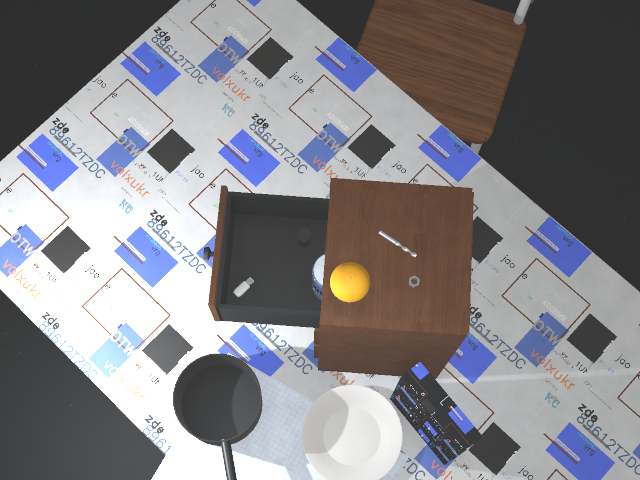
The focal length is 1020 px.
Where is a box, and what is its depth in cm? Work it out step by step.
Location: (434, 414)
Edge pixels: (402, 377), (464, 451)
Size in pixels = √((464 − 402)² + (451 − 377)²) = 97 px
Real size ≈ 19.5 cm
Depth = focal length × real size / size in pixels = 1020 × 19.5 / 97 = 205.1 cm
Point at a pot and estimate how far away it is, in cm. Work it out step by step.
Location: (218, 402)
Edge pixels: (195, 436), (258, 383)
Size in pixels = √((258 − 195)² + (436 − 383)²) = 82 px
Real size ≈ 19.2 cm
Depth = focal length × real size / size in pixels = 1020 × 19.2 / 82 = 238.8 cm
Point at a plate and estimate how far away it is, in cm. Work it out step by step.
Location: (352, 434)
Edge pixels: (302, 432), (401, 432)
Size in pixels = 401 − 302 = 99 px
Real size ≈ 23.0 cm
Depth = focal length × real size / size in pixels = 1020 × 23.0 / 99 = 237.0 cm
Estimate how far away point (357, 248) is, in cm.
198.5
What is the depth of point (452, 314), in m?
1.95
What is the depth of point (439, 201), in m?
2.01
